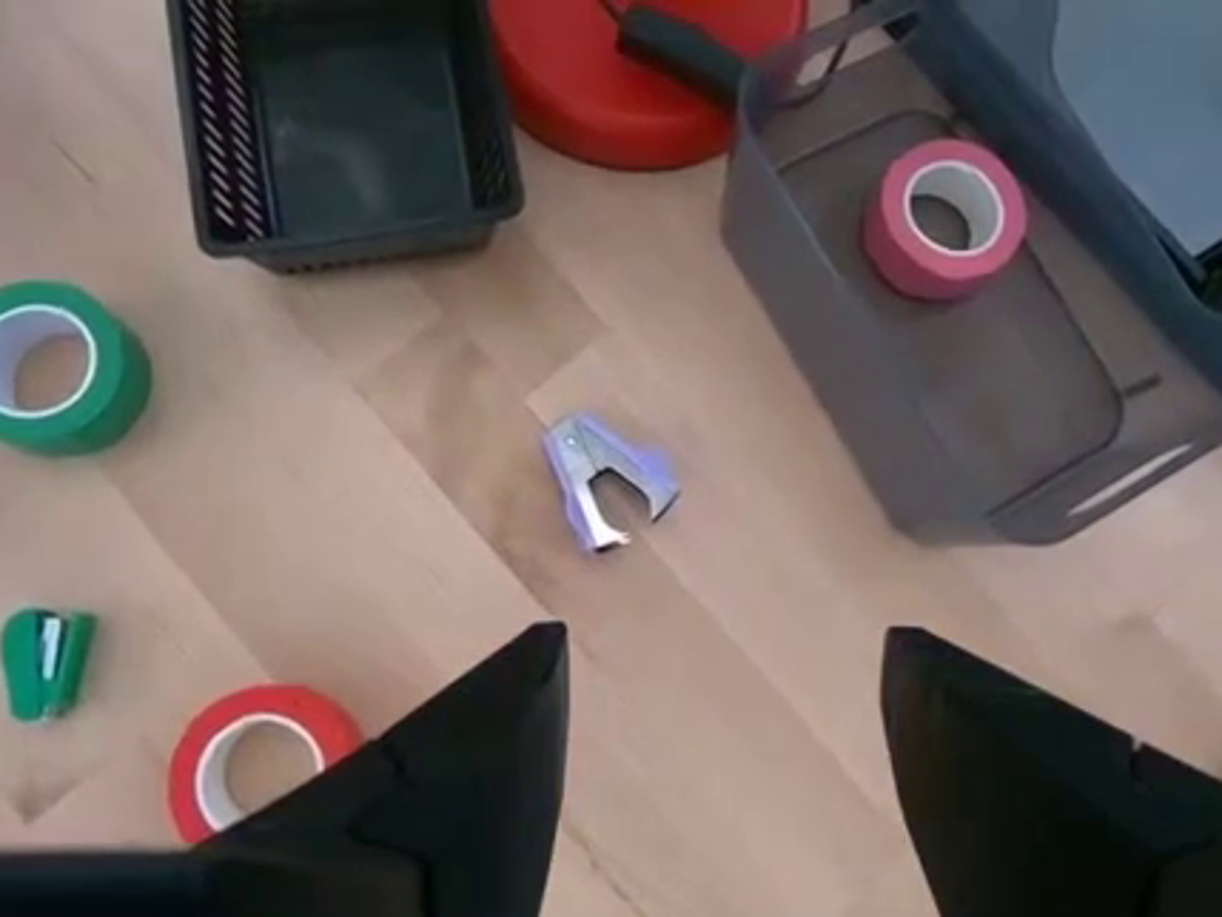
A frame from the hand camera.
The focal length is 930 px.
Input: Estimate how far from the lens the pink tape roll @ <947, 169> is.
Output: ~38.3 cm.
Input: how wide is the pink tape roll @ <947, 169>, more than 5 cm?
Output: Yep.
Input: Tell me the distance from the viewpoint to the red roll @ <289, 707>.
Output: ~32.5 cm.
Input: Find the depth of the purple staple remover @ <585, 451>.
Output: ~36.0 cm.
